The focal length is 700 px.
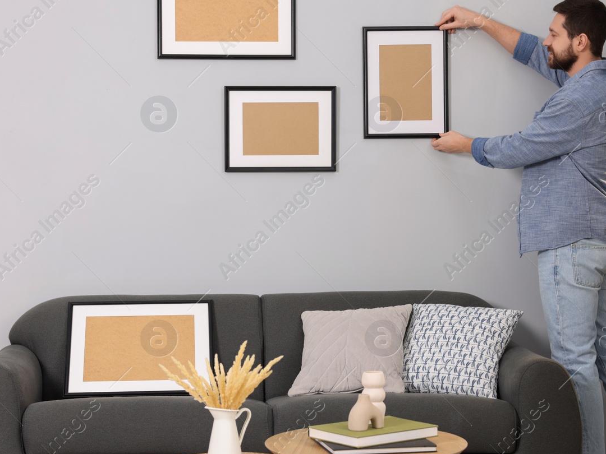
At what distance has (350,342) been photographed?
2.78 meters

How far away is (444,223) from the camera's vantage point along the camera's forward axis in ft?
10.7

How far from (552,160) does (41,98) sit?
2217 mm

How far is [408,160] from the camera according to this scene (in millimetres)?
3256

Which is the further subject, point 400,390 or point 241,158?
point 241,158

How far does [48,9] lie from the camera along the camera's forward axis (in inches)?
122

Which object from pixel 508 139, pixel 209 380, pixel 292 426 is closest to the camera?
pixel 209 380

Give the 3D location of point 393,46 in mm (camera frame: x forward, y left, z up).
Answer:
(3237, -416, 834)

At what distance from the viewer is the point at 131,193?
10.2ft

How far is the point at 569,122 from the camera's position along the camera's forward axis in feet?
9.09

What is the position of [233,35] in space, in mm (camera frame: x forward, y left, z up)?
(3160, 318, 872)

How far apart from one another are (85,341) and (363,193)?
4.56 feet

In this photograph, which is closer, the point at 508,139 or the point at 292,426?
the point at 292,426

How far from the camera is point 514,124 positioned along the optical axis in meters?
3.30

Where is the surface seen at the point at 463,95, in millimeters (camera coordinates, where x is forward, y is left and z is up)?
(3287, -747, 616)

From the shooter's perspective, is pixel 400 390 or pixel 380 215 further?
pixel 380 215

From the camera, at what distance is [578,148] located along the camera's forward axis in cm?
281

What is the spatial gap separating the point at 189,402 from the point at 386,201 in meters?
1.35

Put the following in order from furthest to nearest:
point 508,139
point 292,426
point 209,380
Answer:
point 508,139 > point 292,426 > point 209,380

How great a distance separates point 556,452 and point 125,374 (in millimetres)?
1637

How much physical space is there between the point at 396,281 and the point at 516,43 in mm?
1211

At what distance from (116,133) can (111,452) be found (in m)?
1.43

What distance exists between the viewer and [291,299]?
3011 millimetres
